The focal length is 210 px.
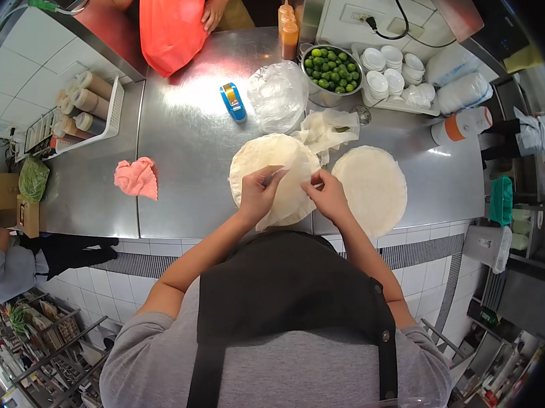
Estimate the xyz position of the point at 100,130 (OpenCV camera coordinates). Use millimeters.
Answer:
(-545, -240, 471)

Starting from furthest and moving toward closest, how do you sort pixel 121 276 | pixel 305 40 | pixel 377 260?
pixel 121 276 → pixel 305 40 → pixel 377 260

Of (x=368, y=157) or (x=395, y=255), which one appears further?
(x=395, y=255)

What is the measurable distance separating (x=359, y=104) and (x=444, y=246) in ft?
6.168

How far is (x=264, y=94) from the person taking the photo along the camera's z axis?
0.524m

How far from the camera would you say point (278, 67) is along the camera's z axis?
1.754 feet

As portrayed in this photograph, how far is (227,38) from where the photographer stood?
0.571 m

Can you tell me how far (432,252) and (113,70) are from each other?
8.519ft

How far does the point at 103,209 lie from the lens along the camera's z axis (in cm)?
59.1

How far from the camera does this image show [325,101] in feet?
1.852

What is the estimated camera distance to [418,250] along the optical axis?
1.714 metres

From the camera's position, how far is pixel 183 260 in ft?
1.202

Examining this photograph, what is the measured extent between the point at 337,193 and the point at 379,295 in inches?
9.33

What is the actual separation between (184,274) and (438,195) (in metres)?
0.820

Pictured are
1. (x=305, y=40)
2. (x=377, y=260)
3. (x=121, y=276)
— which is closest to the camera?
(x=377, y=260)

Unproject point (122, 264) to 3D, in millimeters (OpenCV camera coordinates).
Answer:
(-1386, 574, 1527)

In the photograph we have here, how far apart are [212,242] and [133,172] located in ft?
1.303

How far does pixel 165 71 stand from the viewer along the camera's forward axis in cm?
52.7

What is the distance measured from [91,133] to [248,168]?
0.559 m

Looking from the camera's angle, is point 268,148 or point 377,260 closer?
point 377,260

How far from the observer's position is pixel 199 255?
1.208 ft

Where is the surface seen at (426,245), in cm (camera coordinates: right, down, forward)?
(153.0, 40.6, 163.3)

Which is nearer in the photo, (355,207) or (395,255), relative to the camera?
(355,207)
